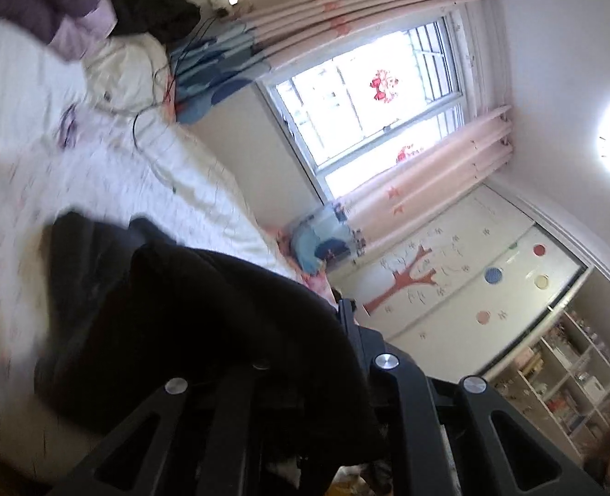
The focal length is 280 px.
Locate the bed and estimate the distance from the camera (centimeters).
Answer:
(95, 170), 38.1 centimeters

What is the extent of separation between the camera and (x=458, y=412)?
0.219 ft

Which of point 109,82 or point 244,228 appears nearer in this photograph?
point 109,82

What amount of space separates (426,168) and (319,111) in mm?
735

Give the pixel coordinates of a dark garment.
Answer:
(150, 9)

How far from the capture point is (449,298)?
162.8cm

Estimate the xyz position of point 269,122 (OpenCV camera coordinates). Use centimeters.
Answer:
(-17.8, -60.9, 128.9)

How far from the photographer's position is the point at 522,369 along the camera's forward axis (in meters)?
1.29

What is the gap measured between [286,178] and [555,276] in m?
1.82

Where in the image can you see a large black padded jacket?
[177, 326]

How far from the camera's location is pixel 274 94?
1214 millimetres

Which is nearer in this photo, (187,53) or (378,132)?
(187,53)

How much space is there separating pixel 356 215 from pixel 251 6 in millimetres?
1252

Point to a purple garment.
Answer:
[58, 0]

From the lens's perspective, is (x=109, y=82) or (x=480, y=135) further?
(x=480, y=135)

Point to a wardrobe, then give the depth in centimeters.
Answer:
(462, 294), 159.3 centimeters

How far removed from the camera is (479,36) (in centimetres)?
113.4

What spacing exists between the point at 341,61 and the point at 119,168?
4.721ft

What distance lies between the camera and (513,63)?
1131 millimetres

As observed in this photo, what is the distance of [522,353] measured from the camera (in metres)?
1.21

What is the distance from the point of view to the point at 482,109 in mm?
1481

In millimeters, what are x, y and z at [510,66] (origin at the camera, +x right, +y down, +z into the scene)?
(1292, -1154, 1173)

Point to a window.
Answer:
(370, 101)
